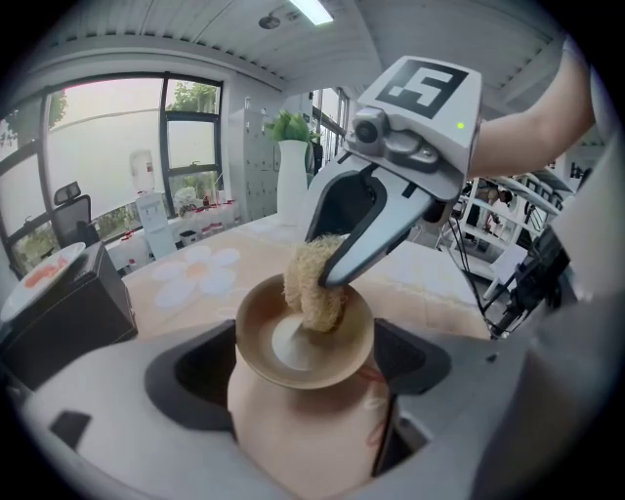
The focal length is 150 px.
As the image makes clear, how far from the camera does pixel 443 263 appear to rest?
0.282m

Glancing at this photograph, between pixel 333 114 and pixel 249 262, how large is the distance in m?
6.684

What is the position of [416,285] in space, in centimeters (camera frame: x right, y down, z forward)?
(18.2, 6.2, 21.6)

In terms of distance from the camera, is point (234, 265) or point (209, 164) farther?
point (209, 164)

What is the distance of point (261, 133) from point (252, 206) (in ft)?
3.747

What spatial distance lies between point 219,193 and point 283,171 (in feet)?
7.643

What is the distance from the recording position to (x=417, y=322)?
15.3cm

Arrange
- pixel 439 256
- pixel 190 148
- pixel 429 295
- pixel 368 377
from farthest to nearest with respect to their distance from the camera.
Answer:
1. pixel 190 148
2. pixel 439 256
3. pixel 429 295
4. pixel 368 377

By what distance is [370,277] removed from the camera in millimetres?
231

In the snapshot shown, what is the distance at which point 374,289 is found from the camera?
0.207m

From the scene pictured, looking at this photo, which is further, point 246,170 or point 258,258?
point 246,170

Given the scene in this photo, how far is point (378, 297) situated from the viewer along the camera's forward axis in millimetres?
194

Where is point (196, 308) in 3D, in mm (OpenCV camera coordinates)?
(-148, 77, 158)

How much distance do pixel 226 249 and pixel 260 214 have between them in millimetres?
2209

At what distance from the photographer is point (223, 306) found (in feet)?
0.551

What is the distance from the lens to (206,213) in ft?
5.965

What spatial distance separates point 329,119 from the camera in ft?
14.215
